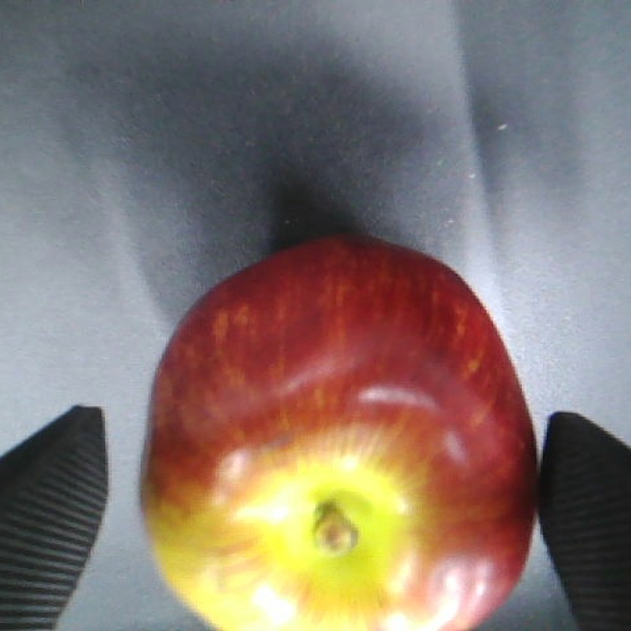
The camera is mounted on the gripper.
> How far from the tips of my gripper is the apple?
1 inch
